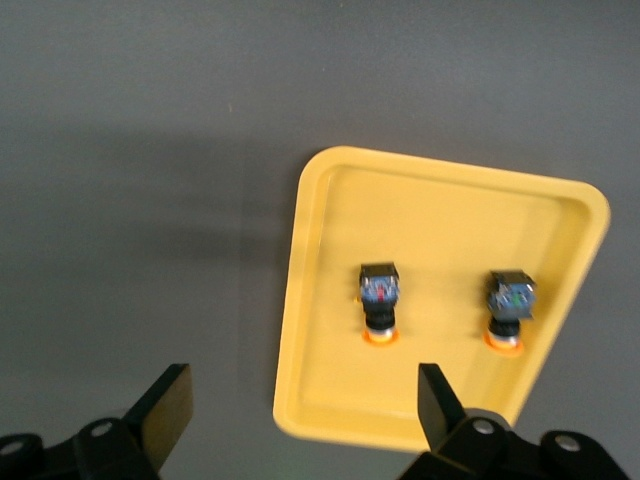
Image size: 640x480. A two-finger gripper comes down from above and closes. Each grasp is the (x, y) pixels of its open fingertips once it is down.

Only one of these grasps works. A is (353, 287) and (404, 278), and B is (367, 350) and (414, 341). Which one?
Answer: A

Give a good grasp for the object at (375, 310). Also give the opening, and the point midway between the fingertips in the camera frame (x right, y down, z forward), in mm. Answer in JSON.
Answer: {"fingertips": [[350, 303], [403, 300]], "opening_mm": 53, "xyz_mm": [55, 61, 390]}

